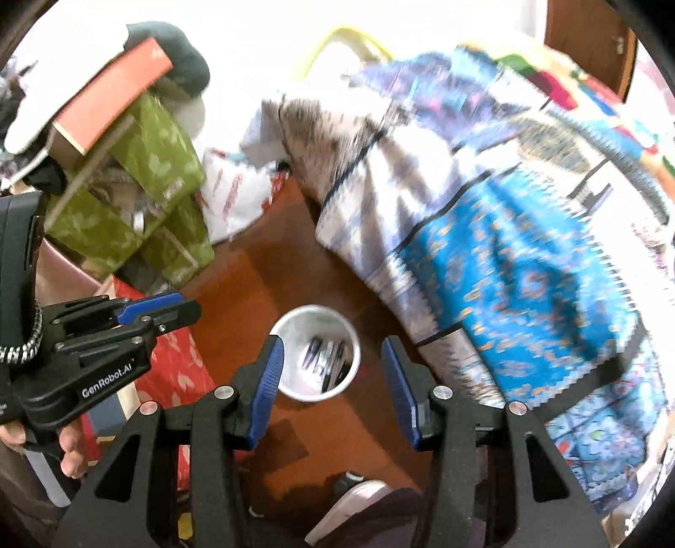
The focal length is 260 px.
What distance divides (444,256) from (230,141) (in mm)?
1009

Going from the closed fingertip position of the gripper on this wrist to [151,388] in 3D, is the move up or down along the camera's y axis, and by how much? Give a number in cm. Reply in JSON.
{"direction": "down", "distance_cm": 18.1}

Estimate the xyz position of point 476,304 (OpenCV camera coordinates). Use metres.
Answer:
(0.152, 0.026, 0.238)

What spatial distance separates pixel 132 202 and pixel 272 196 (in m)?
0.519

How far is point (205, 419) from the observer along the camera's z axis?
2.45 inches

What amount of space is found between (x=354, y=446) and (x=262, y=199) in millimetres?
819

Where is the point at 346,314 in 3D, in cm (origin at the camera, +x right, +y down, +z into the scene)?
(4.7, 9.4, 69.3)

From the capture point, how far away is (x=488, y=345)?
0.232m

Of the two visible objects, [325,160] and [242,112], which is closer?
[325,160]

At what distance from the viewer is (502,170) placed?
0.783 ft

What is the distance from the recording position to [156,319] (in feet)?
0.435

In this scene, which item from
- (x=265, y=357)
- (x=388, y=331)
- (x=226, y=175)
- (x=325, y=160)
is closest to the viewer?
(x=265, y=357)

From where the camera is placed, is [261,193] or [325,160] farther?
[261,193]

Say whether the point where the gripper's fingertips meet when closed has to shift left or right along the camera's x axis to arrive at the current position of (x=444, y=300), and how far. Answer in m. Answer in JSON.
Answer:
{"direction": "right", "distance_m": 0.124}

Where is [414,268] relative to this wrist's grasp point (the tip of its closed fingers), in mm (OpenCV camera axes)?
(100, -49, 167)

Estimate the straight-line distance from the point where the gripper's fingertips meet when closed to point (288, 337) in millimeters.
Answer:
458

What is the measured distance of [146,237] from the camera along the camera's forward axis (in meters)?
0.554

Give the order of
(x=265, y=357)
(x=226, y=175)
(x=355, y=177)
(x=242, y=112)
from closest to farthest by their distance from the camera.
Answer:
(x=265, y=357), (x=355, y=177), (x=226, y=175), (x=242, y=112)

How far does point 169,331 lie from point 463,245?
267 mm

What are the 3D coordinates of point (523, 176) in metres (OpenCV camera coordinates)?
(0.237, -0.125, 0.232)

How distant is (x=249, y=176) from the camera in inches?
30.73

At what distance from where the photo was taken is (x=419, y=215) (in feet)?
0.896

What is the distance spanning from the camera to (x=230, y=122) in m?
0.849

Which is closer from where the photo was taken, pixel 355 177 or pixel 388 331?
pixel 355 177

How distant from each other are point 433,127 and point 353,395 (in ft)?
1.920

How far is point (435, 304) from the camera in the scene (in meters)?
0.278

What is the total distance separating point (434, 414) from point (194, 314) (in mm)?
161
